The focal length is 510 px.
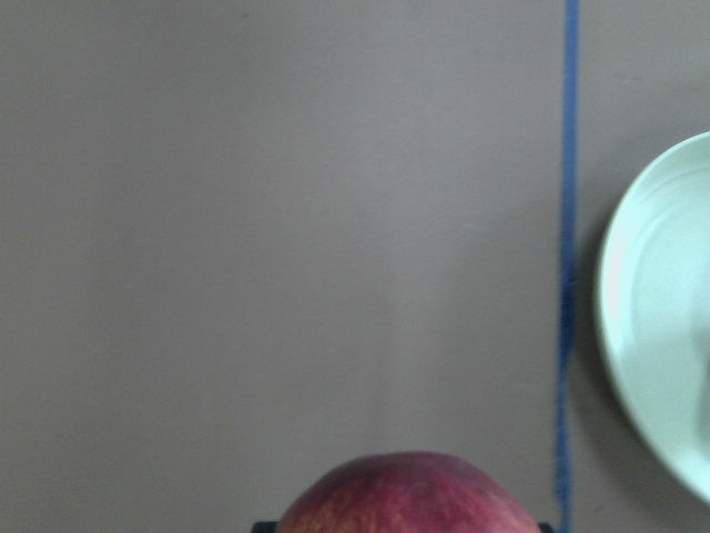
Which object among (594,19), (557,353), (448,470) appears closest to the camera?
(448,470)

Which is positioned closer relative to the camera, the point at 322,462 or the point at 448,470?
the point at 448,470

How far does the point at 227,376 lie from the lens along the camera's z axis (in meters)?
0.27

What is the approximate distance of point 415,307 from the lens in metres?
0.29

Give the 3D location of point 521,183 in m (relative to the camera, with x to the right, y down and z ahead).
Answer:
(0.103, -0.051, 0.320)

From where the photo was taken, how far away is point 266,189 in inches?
11.76

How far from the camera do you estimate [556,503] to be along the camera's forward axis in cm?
27.7

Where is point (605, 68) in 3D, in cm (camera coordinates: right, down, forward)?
(16.9, -13.4, 34.9)

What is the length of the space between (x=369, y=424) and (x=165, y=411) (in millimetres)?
106

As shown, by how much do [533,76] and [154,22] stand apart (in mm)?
243

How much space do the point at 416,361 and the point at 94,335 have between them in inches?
6.78

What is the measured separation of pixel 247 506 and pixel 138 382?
0.09 meters

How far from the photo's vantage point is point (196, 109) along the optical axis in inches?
11.99

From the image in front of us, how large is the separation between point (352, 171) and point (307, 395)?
0.435 feet

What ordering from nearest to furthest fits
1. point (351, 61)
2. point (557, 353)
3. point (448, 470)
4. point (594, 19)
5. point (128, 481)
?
point (448, 470), point (128, 481), point (557, 353), point (351, 61), point (594, 19)

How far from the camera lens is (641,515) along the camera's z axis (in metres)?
0.28

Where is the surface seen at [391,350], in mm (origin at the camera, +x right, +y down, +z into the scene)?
(19, 48, 286)

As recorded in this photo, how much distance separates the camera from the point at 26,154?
11.24 inches

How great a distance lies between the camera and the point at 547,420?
288 mm

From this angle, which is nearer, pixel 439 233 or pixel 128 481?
pixel 128 481

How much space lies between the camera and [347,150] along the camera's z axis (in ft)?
1.02

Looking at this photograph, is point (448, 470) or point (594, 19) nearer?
point (448, 470)

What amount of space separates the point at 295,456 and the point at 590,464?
16.3 cm
